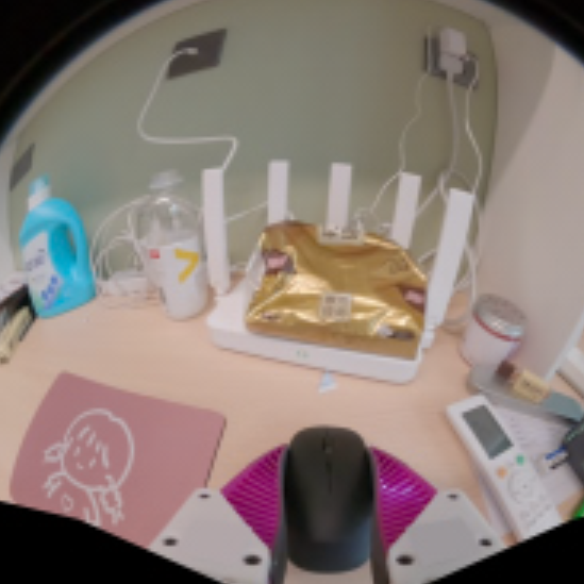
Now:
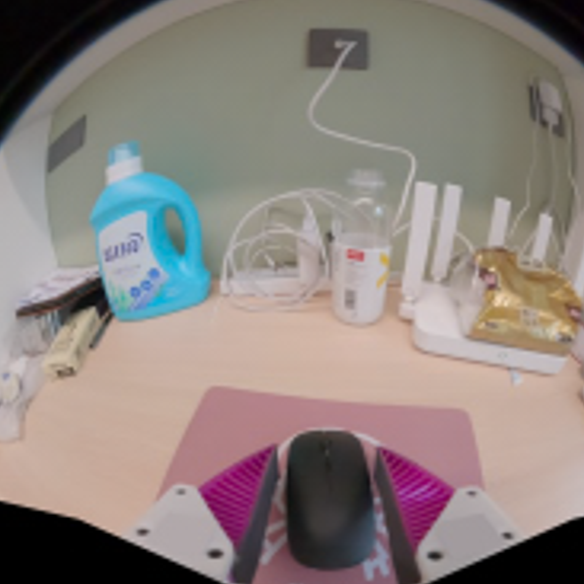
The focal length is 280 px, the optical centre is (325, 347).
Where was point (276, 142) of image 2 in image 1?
[140, 154]
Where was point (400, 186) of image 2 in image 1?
[245, 174]
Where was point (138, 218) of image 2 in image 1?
[43, 237]
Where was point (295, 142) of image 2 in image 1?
[153, 151]
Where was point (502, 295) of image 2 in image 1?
[298, 279]
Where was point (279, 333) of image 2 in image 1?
[118, 328]
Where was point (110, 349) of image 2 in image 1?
[28, 341]
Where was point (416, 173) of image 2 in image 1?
[261, 158]
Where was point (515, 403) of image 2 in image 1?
[305, 416]
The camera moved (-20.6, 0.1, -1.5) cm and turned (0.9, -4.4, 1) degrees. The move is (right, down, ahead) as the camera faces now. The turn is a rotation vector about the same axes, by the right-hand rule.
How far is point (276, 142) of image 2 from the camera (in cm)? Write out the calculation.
Match in image 1: (140, 154)
Lens distortion: too large to triangulate
Estimated depth ≈ 32.1 cm
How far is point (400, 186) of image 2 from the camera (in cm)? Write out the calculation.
Match in image 1: (245, 174)
Lens distortion: too large to triangulate
Estimated depth ≈ 35.9 cm
